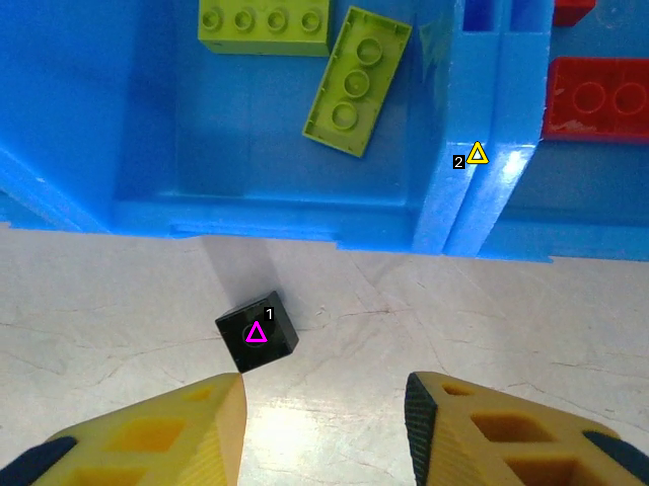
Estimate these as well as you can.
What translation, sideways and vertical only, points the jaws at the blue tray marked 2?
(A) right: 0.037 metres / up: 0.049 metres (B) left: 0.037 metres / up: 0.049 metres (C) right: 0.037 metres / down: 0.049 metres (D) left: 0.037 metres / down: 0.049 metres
(A)
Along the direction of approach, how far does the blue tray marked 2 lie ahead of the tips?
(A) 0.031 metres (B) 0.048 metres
(A)
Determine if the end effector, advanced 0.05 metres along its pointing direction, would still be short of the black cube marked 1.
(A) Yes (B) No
(A)
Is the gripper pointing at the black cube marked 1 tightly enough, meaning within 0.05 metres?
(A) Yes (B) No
(B)
